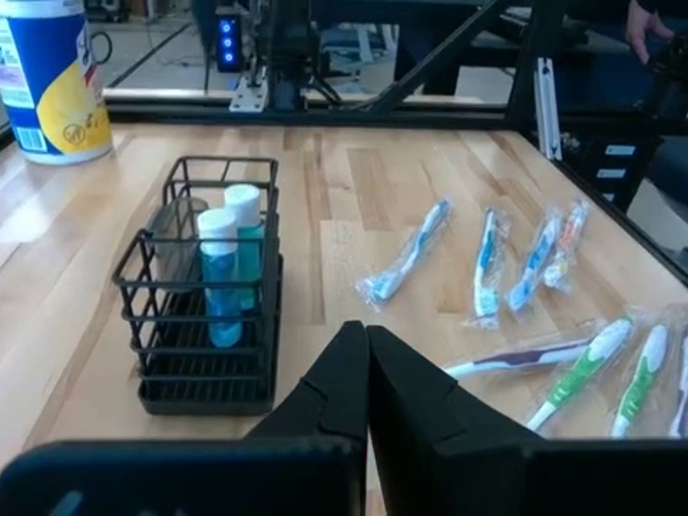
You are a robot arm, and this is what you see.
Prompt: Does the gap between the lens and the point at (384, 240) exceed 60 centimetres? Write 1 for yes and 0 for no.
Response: 0

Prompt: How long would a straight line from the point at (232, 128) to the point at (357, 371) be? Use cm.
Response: Approximately 72.9 centimetres.

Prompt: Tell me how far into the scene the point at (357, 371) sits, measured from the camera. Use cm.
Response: 8.0 centimetres or so.

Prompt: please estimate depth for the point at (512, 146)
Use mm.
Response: About 748 millimetres.

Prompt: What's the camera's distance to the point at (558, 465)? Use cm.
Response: Its depth is about 3.6 centimetres.

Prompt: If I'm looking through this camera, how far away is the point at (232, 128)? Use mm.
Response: The point at (232, 128) sits about 748 millimetres away.

